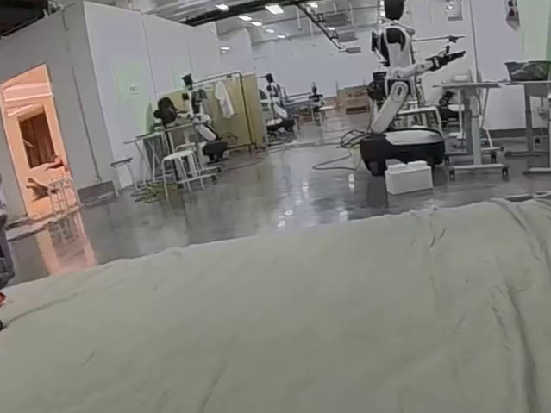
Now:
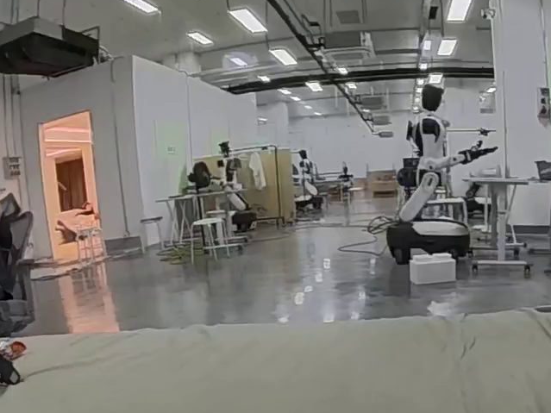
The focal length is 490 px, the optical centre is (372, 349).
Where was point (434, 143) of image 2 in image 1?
[400, 52]
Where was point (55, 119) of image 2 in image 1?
[12, 77]
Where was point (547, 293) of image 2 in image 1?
[526, 194]
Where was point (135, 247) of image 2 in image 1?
[109, 191]
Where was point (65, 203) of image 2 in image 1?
[32, 160]
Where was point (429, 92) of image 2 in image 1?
[392, 2]
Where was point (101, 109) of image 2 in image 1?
[57, 60]
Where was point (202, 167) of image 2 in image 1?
[166, 103]
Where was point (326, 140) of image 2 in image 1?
[292, 62]
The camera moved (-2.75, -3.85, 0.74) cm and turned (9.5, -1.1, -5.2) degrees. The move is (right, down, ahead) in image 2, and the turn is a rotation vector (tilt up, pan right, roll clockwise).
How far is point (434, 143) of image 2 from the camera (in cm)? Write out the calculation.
In image 1: (400, 52)
Lens distortion: too large to triangulate
Estimated depth ~ 378.1 cm
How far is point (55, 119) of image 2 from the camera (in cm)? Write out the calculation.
In image 1: (12, 77)
Lens distortion: too large to triangulate
Estimated depth ~ 573.3 cm
